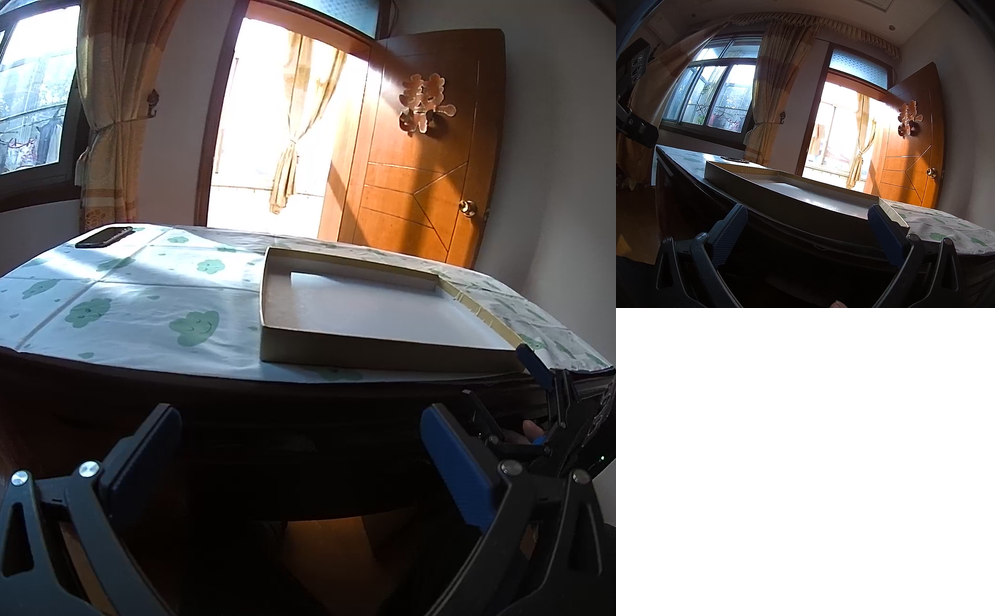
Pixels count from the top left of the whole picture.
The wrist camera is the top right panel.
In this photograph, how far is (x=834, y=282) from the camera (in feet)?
0.295

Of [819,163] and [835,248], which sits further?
[819,163]

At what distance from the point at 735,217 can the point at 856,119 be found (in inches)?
117.71

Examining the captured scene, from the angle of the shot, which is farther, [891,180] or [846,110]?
[846,110]

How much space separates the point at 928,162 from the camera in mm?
685

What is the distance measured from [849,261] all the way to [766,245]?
0.240 feet

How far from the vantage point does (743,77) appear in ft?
4.204

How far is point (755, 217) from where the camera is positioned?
0.124m

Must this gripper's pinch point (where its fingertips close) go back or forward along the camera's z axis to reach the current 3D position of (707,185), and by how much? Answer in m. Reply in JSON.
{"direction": "forward", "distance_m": 0.025}

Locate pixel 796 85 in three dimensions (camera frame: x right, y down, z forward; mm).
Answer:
(-100, -736, 1221)

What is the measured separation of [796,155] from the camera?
124.5 cm

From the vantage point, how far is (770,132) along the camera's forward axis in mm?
1159

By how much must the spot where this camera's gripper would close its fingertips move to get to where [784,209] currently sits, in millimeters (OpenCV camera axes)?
(-22, 8, 4)

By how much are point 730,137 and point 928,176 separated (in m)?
1.587

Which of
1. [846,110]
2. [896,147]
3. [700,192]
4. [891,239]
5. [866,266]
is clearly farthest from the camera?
[846,110]

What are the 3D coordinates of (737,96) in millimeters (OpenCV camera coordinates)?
(-736, -707, 1280)

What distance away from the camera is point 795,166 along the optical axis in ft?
4.092

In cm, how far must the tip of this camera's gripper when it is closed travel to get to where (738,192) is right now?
8.8

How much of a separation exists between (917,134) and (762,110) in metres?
1.231

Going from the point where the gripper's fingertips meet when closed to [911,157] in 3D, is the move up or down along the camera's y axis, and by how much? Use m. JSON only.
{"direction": "up", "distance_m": 0.087}

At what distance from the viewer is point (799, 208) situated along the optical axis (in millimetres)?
129

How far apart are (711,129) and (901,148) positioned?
172.7 centimetres

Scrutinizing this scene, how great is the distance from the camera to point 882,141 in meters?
1.280

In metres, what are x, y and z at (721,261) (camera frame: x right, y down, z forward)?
(-0.053, 0.061, 0.063)

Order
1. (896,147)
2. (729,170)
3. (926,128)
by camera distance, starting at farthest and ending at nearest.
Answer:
(896,147) > (926,128) > (729,170)

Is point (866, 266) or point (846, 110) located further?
point (846, 110)

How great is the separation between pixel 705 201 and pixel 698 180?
0.038 m
